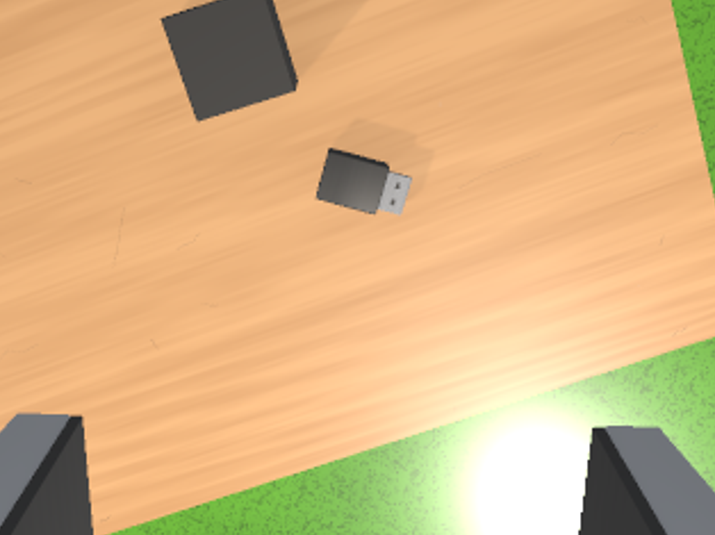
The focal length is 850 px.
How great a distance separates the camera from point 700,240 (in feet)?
1.056

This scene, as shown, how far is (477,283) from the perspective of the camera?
1.061ft

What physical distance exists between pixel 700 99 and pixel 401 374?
0.486 ft

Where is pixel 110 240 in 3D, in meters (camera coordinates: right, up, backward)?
(-0.091, 0.010, -0.312)

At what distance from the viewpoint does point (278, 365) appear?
33.0 cm

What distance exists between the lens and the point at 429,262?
32.0 centimetres

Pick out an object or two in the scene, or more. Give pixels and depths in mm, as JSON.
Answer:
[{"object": "cube", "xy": [231, 53], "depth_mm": 262}, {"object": "plug", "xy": [363, 183], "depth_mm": 302}]

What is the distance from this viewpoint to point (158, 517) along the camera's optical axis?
1.146ft

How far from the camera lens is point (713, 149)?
1.023 feet

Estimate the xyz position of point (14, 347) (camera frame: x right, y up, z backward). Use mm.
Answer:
(-132, -31, -323)

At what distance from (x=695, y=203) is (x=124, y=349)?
222 millimetres

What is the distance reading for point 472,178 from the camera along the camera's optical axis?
0.311 metres

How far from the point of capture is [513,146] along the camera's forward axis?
308mm
